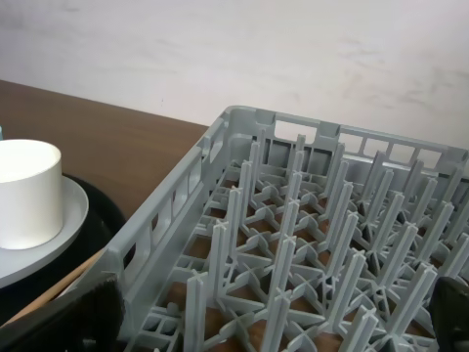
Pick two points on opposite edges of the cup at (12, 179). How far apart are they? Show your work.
Physical span ≈ 10.2 cm
Edges: (12, 140), (12, 248)
Span in the image = 248 - 140 = 108 px
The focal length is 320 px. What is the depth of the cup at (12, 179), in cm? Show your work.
Depth = focal length * physical span / span in the image = 320 * 10.2 / 108 = 30.2 cm
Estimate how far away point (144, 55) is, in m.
0.61
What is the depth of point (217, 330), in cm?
25.4
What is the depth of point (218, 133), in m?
0.39
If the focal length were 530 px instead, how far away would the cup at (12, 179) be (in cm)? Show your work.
Depth = focal length * physical span / span in the image = 530 * 10.2 / 108 = 50.1 cm
